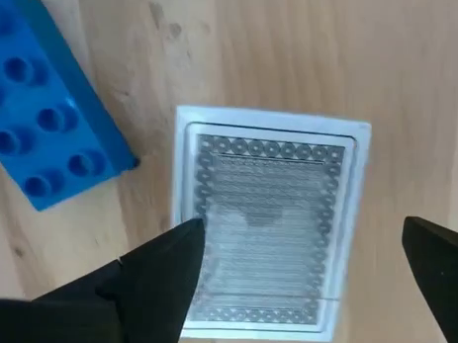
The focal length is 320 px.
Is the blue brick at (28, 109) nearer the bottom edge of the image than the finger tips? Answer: No.
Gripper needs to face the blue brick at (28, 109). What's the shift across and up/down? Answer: Correction is 0.090 metres left and 0.039 metres up.
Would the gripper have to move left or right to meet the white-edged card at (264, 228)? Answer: Pretty sure it's left.
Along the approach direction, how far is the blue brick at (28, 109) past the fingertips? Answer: The blue brick at (28, 109): 0.007 metres.
